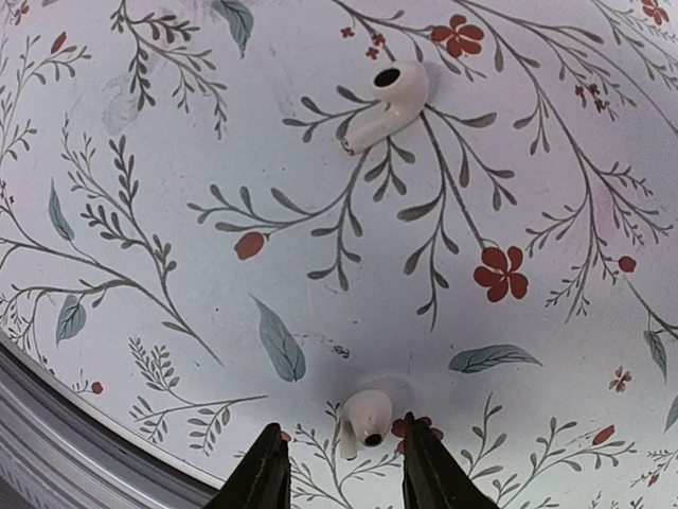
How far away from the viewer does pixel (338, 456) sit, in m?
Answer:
0.12 m
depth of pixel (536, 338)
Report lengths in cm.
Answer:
10 cm
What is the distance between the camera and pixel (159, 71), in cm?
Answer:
10 cm
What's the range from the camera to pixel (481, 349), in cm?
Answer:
11 cm
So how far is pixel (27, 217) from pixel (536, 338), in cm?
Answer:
21 cm
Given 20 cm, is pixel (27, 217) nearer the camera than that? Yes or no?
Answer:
yes
